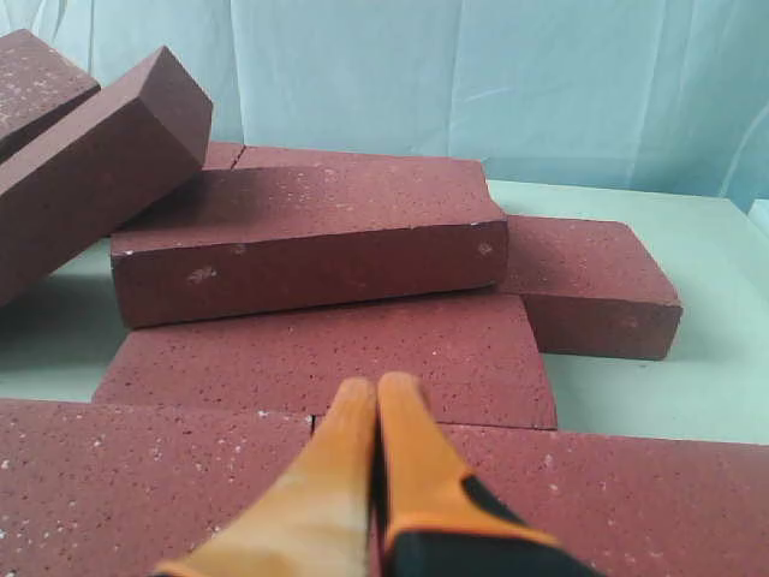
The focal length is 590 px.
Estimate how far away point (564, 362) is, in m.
0.42
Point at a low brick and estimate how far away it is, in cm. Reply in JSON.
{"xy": [469, 345], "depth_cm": 34.8}
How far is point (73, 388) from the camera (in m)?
0.37
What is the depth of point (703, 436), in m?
0.37
